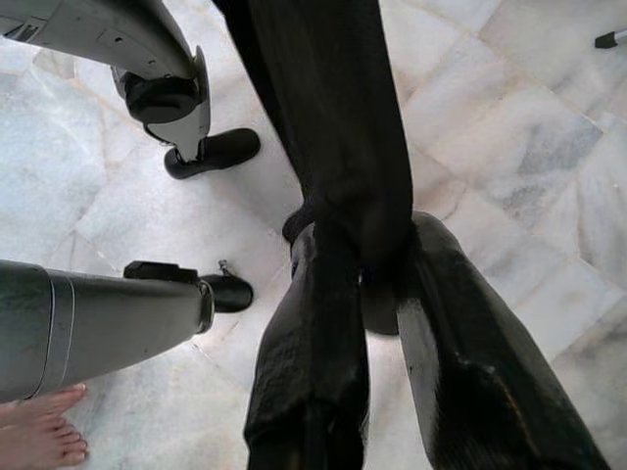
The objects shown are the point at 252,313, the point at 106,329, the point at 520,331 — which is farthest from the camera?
the point at 252,313

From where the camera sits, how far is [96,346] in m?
0.265

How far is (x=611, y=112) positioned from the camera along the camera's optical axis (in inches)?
32.97

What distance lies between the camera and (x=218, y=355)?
2.464ft

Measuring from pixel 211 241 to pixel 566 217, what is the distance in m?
0.723

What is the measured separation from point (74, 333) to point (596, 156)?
0.962m

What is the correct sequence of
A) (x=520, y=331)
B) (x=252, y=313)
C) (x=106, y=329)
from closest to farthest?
(x=520, y=331)
(x=106, y=329)
(x=252, y=313)

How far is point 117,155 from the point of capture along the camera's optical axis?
79.5 cm

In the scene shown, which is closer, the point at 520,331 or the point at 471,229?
the point at 520,331

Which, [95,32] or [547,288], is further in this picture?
[547,288]

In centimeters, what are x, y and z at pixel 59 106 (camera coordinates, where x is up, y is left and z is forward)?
(25.6, 52.9, 80.7)

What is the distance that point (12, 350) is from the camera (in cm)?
21.0

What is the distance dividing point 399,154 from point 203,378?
765mm

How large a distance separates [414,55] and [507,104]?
0.731ft

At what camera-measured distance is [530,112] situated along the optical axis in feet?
2.738

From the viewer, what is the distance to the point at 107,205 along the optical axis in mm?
784

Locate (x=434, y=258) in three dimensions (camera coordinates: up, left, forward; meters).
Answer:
(-0.005, -0.021, 0.070)

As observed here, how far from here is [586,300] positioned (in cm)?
79.6

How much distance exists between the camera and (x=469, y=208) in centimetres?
81.2

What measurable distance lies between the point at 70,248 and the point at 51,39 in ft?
1.888

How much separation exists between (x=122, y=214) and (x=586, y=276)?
0.940 metres

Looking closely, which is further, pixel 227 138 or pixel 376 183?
pixel 227 138

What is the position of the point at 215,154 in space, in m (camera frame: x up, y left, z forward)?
(0.145, 0.193, 0.753)
